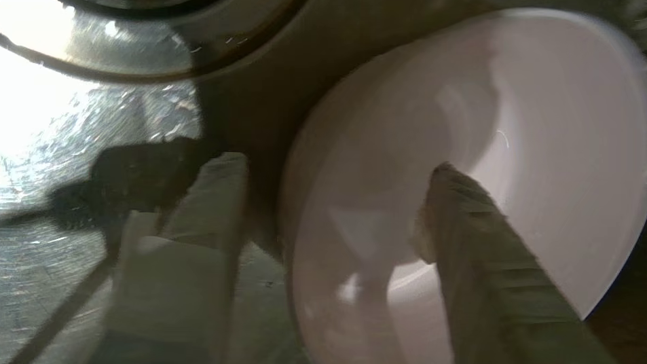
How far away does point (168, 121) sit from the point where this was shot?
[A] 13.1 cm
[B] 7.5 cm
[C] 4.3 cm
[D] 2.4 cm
A
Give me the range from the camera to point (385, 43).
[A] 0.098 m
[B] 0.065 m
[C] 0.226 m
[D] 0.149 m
D
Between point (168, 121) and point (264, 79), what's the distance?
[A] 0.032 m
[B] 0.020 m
A
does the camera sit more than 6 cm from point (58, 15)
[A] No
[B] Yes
B
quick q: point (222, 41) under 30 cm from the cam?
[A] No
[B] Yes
B
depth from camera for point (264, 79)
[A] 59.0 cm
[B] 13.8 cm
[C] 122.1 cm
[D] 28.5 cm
B
